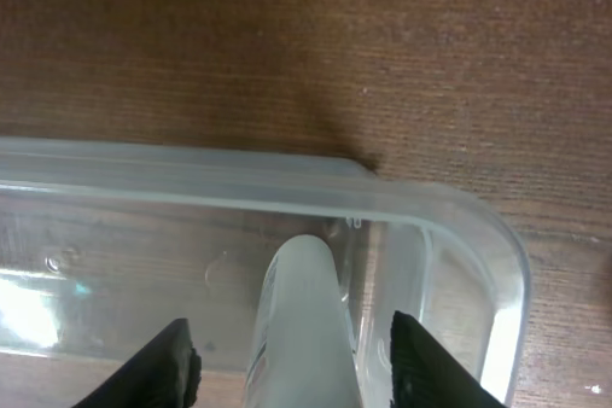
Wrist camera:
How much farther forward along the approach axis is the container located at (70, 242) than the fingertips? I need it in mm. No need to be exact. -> 90
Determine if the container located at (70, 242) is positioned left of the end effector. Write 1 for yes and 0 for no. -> 1
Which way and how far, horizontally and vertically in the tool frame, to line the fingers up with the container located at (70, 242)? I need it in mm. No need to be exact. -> 100 left, then 27 down
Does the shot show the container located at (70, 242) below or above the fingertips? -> above
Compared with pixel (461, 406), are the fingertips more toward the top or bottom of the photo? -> top
